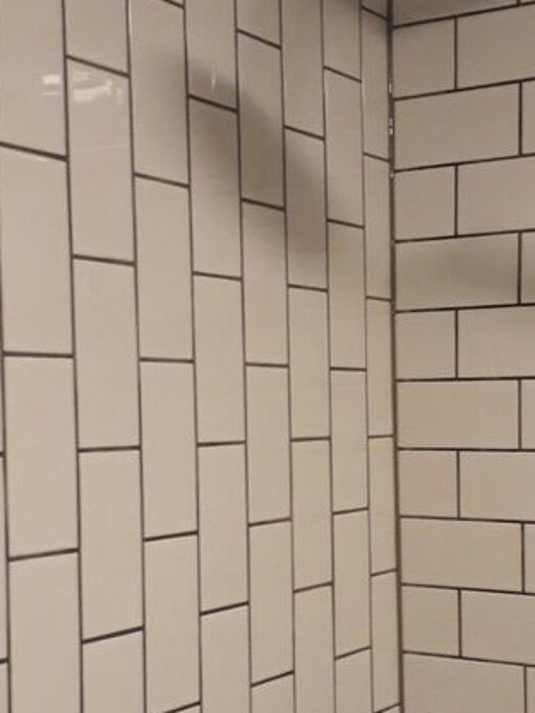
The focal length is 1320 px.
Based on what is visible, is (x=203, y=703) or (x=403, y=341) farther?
(x=403, y=341)

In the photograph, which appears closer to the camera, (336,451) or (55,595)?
(55,595)

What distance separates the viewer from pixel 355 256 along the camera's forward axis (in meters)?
1.45

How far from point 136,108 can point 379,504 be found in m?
0.56

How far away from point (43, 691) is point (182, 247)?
0.40m

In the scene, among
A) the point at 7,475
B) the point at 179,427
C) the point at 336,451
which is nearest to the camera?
the point at 7,475

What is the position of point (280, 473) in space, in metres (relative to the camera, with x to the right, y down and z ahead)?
(0.01, 0.12, 1.30)

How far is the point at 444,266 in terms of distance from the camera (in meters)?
1.48

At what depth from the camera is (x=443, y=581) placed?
147cm

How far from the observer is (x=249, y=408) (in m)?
1.26

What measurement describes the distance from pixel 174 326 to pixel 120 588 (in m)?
0.23

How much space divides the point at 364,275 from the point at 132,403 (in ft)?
1.42

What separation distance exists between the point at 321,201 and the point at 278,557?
376 mm

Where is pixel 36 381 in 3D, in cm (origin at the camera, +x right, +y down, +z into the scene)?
(-18, 2, 102)

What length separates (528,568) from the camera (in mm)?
1410

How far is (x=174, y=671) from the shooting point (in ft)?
3.74

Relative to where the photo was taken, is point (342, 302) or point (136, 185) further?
point (342, 302)

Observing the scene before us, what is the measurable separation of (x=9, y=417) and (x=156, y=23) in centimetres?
39

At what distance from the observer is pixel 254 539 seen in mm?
1256

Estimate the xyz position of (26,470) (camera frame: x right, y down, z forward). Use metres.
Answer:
(-0.18, 0.09, 1.00)

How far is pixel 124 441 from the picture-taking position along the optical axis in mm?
1101

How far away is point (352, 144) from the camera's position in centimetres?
145

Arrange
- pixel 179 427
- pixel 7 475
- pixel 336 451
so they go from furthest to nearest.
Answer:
pixel 336 451 > pixel 179 427 > pixel 7 475
